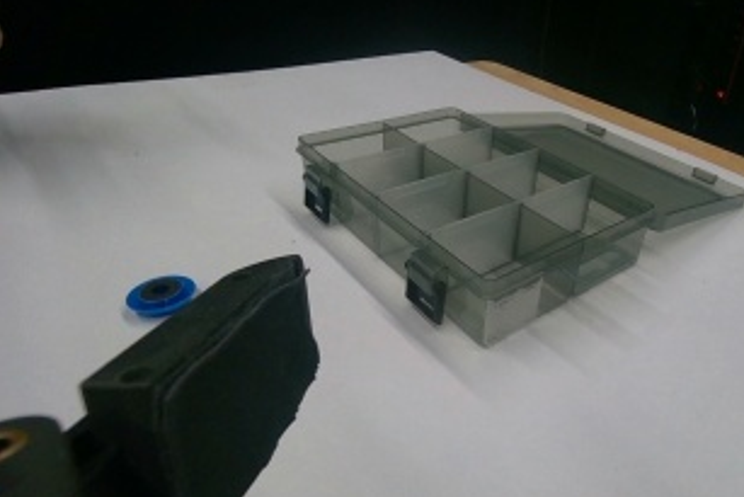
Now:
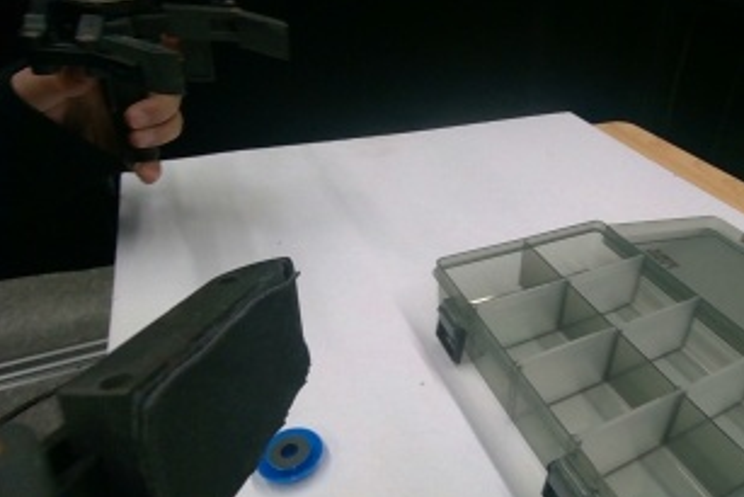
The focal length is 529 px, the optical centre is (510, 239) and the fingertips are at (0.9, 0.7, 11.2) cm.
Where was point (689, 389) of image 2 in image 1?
[526, 200]
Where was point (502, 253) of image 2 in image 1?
[365, 134]
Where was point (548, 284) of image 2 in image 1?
[406, 147]
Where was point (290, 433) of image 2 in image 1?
[159, 277]
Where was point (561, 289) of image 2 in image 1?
[418, 152]
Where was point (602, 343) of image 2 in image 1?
[454, 184]
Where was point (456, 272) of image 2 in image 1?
[321, 149]
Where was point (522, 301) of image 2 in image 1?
[382, 161]
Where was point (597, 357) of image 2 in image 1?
[452, 200]
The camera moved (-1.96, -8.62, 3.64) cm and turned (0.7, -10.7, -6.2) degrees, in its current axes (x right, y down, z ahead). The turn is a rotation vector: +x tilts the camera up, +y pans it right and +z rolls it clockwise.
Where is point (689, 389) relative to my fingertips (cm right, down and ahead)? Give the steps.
In image 1: (526, 200)
Lens distortion: small
Corrected for the turn = (526, 200) rotated by (-0.7, 10.7, 6.2) degrees = (630, 213)
Disparity in y = 213 - 389 = -176 px
Pixels from centre = 213 - 239 = -26 px
Depth = (focal length × move down - pixels from centre × move ahead) / disparity = (529 × (-8.62) - (-26) × 3.64) / (-176) = (-4559.98 - (-94.64)) / (-176) = -4465.34 / (-176) = 25.4 cm
Right of the camera = (x - centre x) × depth / focal length = (689 - 510) × 25.4 / 529 = 8.6 cm
Down from the camera = (y - centre y) × depth / focal length = (389 - 239) × 25.4 / 529 = 7.2 cm
From the fingertips = (right, down, depth) - fingertips = (8.6, 7.2, 25.4) - (0.9, 0.7, 11.2) = (7.7, 6.5, 14.2) cm
Between the fingers? no
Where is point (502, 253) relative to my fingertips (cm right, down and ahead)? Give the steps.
In image 1: (365, 134)
Lens distortion: small
Corrected for the turn = (365, 134) rotated by (-0.7, 10.7, 6.2) degrees = (479, 134)
Disparity in y = 134 - 253 = -119 px
Pixels from centre = 134 - 239 = -105 px
Depth = (focal length × move down - pixels from centre × move ahead) / disparity = (529 × (-8.62) - (-105) × 3.64) / (-119) = (-4559.98 - (-382.2)) / (-119) = -4177.78 / (-119) = 35.1 cm
Right of the camera = (x - centre x) × depth / focal length = (502 - 510) × 35.1 / 529 = -0.5 cm
Down from the camera = (y - centre y) × depth / focal length = (253 - 239) × 35.1 / 529 = 0.9 cm
From the fingertips = (right, down, depth) - fingertips = (-0.5, 0.9, 35.1) - (0.9, 0.7, 11.2) = (-1.4, 0.2, 23.9) cm
Between the fingers? no
